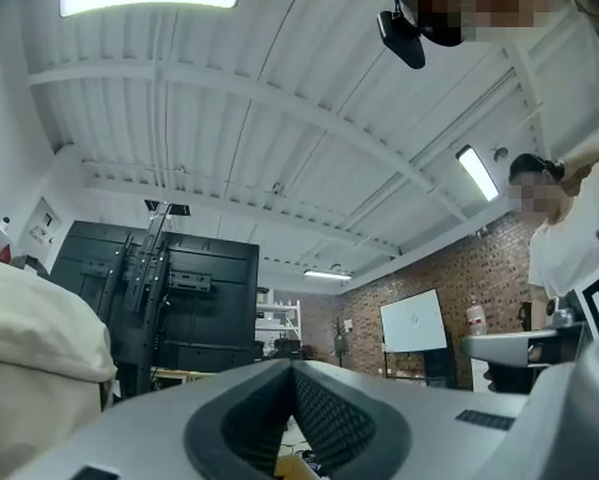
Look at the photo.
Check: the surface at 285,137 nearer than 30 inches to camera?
Nope.
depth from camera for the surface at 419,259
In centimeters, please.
The surface at 419,259 sits about 384.6 centimeters away.
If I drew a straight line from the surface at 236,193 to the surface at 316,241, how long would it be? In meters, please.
Best guess: 2.032 meters.
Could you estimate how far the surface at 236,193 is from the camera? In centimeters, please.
Around 271.5 centimeters.
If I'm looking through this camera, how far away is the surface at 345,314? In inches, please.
Somewhere near 214.2 inches.
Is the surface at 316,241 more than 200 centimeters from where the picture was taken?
Yep.
